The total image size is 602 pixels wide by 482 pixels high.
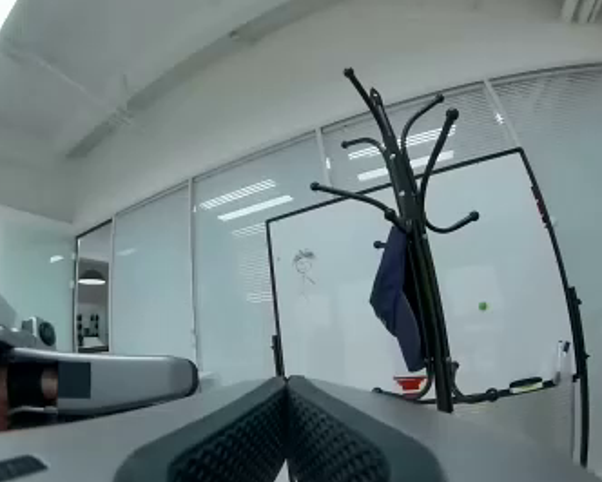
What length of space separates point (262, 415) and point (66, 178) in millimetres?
4001

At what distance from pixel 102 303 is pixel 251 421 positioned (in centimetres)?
314.3

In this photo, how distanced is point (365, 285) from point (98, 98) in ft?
9.472

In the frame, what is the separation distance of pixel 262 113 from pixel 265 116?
54 mm

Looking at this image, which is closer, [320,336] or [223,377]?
[320,336]

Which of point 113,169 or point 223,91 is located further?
point 113,169

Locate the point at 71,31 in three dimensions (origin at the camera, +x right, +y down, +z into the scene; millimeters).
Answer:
(-1740, -1634, 1417)

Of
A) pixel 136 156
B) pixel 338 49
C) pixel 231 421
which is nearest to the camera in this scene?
pixel 231 421

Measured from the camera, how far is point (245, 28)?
6.545 ft

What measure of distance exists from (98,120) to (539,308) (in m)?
3.725

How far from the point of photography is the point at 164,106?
2433mm

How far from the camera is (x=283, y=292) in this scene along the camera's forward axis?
1.251 meters

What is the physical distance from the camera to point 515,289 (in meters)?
0.857

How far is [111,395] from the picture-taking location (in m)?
0.115

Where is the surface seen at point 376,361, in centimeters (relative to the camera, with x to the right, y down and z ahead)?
(30.4, 48.2, 102.7)

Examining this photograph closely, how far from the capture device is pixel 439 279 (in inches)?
38.70

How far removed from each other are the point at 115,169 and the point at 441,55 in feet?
10.277

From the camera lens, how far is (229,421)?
0.235ft

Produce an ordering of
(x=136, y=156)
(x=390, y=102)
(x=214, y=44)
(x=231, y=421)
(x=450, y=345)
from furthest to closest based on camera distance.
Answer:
(x=136, y=156)
(x=214, y=44)
(x=390, y=102)
(x=450, y=345)
(x=231, y=421)

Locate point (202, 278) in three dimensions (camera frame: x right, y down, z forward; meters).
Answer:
(-0.695, 0.260, 1.847)

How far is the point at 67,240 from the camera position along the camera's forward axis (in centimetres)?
264.3

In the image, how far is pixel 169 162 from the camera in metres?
2.223

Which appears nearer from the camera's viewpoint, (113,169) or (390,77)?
(390,77)
